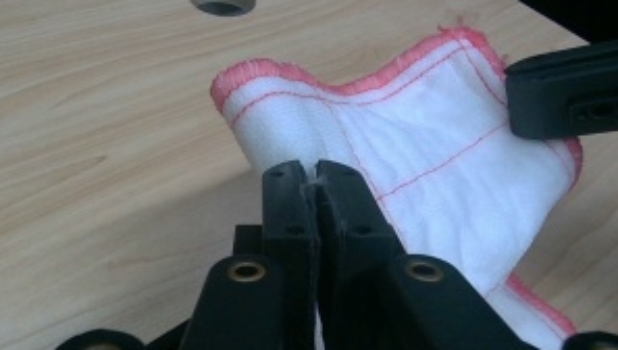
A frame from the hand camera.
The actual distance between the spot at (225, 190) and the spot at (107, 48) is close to 13.1 cm.
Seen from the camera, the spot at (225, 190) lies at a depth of 22.2 cm.
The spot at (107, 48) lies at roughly 27.3 cm from the camera.
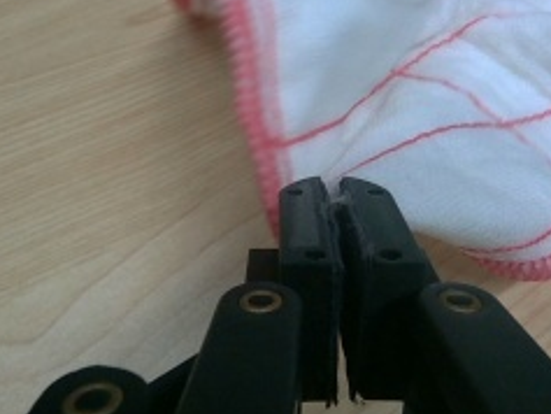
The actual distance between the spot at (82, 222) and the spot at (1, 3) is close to 12.0 cm.
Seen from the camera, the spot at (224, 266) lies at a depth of 14.6 cm.
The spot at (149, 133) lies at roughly 17.3 cm from the camera.
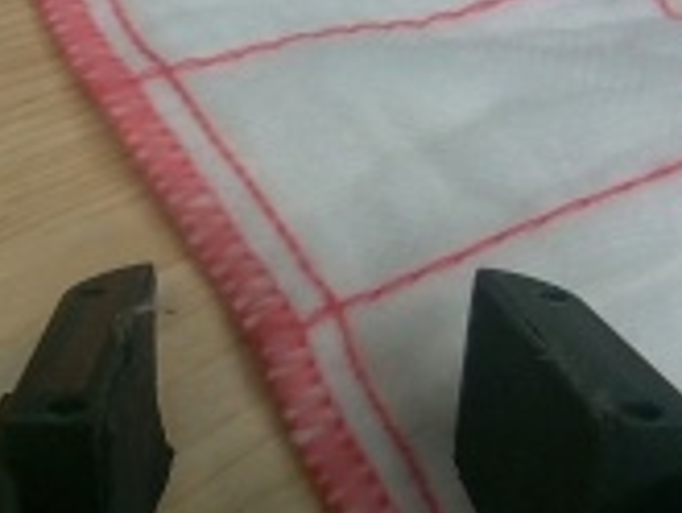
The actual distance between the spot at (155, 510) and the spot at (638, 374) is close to 5.5 cm.
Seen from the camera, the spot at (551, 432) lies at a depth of 7.8 cm.
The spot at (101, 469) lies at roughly 6.9 cm from the camera.
